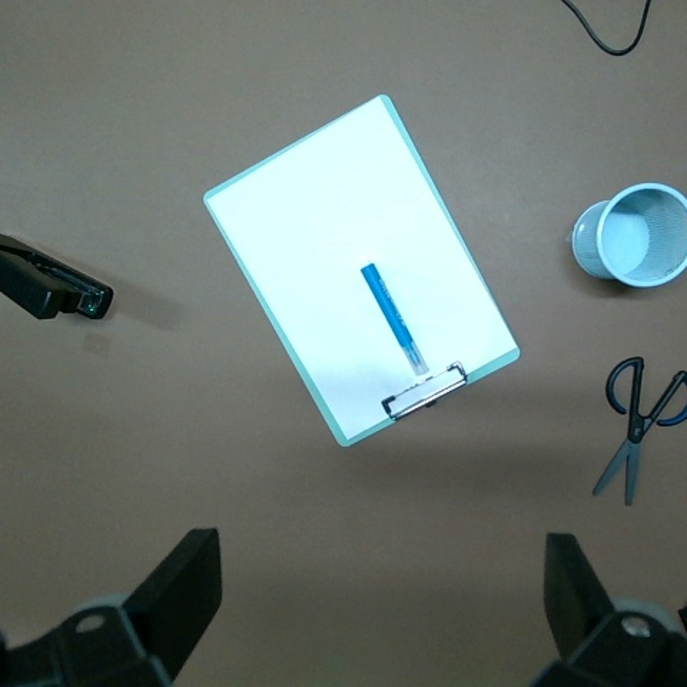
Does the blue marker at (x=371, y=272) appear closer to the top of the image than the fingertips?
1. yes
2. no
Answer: 1
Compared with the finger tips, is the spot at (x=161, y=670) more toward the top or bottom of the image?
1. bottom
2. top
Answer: 1
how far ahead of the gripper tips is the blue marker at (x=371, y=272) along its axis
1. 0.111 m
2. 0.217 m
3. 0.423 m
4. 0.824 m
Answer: 3
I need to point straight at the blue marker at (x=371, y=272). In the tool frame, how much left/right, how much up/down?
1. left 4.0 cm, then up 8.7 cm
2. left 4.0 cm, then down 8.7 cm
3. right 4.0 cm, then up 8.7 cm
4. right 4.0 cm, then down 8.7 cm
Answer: 1
